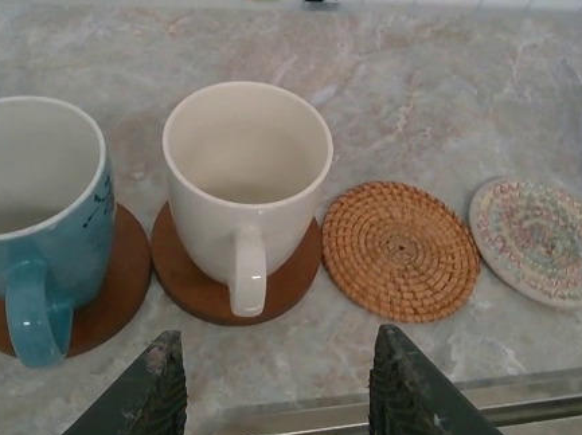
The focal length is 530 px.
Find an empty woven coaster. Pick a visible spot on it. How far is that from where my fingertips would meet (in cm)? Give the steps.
Where the fingertips would meet: pixel (278, 355), depth ~ 9.6 cm
Empty woven coaster: pixel (401, 250), depth ~ 35.3 cm
Forward = object depth - fingertip depth = 35.3 - 9.6 = 25.7 cm
Right of the fingertips ~ 8.6 cm
Down from the fingertips ~ 1.8 cm
Straight-line distance = sqrt(forward**2 + right**2 + down**2) = sqrt(25.7**2 + 8.6**2 + 1.8**2) = 27.2 cm
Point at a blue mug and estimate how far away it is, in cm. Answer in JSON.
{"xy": [12, 192], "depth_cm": 28.0}
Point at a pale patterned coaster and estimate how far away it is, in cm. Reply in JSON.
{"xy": [542, 242], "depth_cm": 36.6}
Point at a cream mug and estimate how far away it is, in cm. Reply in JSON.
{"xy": [246, 165], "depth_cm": 31.0}
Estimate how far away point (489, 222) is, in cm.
37.1
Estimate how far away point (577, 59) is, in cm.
52.4
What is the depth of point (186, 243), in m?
0.284
